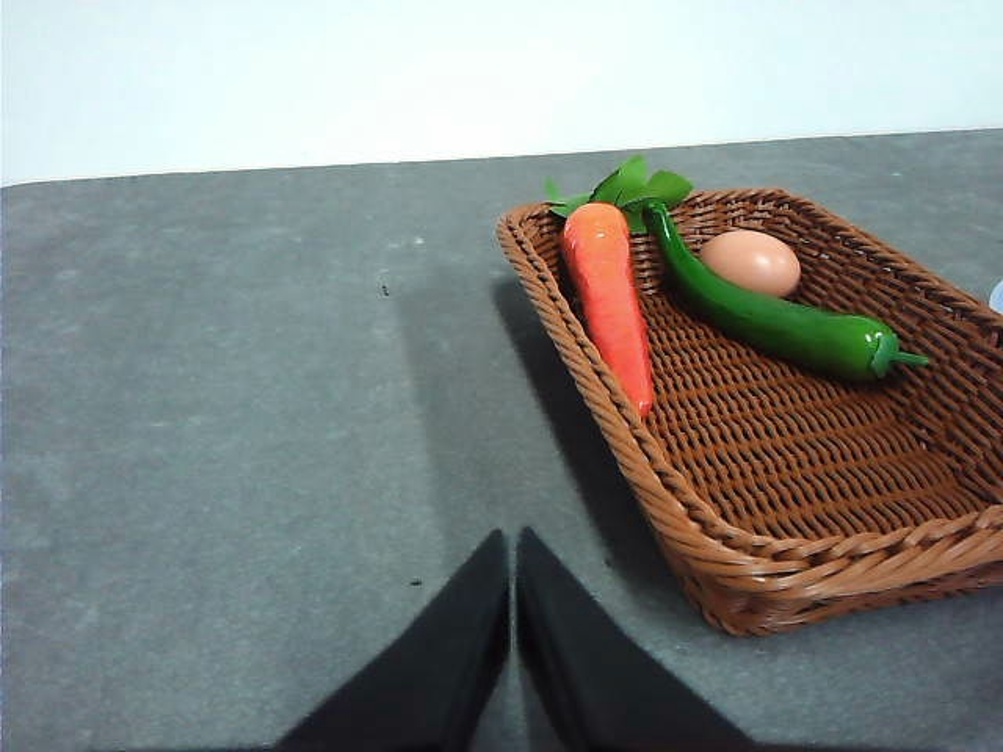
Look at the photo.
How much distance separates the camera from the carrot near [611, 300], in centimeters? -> 35.9 centimeters
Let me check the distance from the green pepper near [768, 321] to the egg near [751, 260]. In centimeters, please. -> 5.1 centimeters
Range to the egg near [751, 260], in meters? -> 0.407 meters
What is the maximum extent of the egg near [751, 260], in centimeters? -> 5.6 centimeters
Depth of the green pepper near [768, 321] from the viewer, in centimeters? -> 37.2 centimeters
